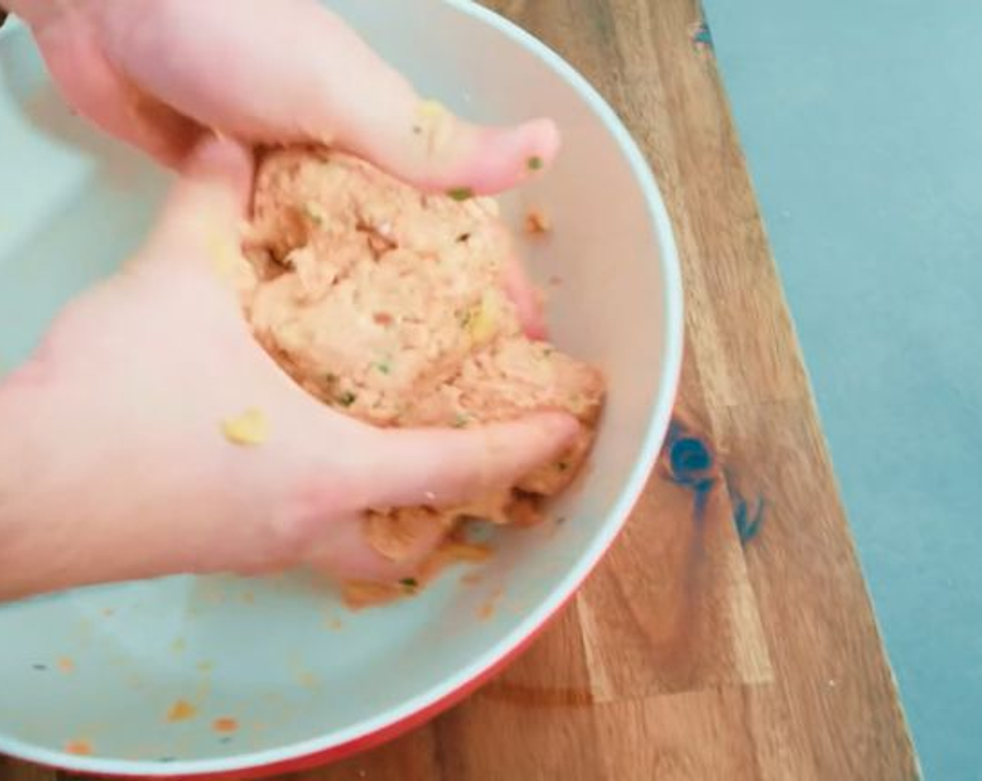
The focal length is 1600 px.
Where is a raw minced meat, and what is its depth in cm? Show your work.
Location: (404, 319)
Endpoints: (263, 159), (558, 489)
Apparent span = sqrt((558 - 263)**2 + (489 - 159)**2) = 443 px
Actual span ~ 13.5 cm
Distance = focal length * actual span / apparent span = 1600 * 13.5 / 443 = 48.8 cm
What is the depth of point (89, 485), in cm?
44.4
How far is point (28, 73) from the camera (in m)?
0.522
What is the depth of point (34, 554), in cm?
44.0
